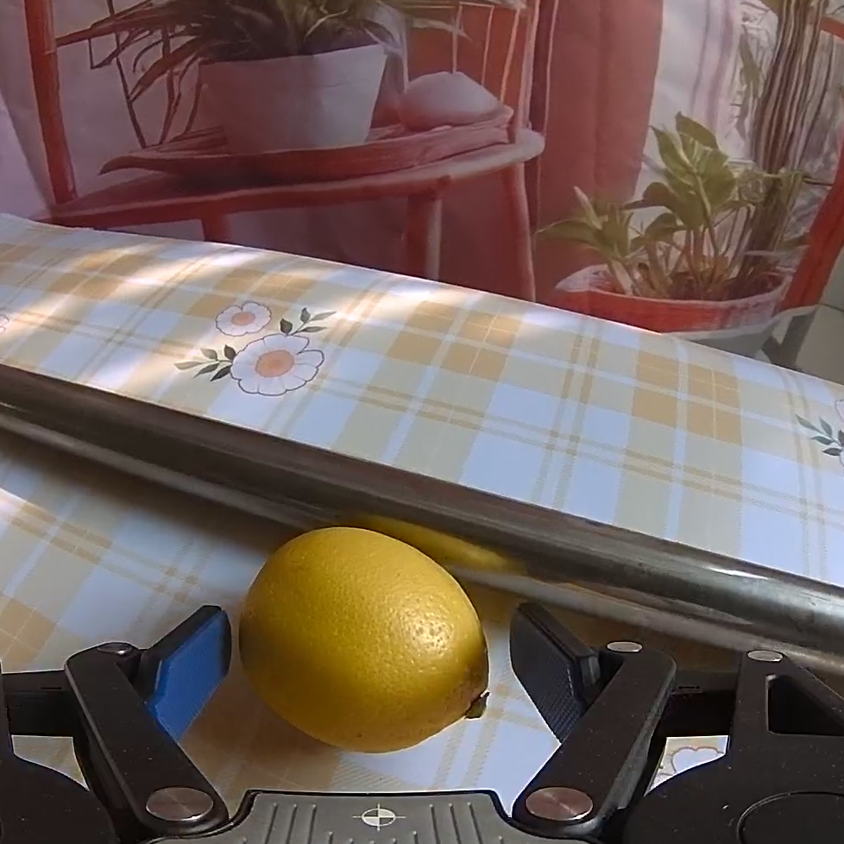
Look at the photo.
1. How wide must the gripper open to fit around the lemon at 359,638 (cm)? No need to be exact.
6 centimetres
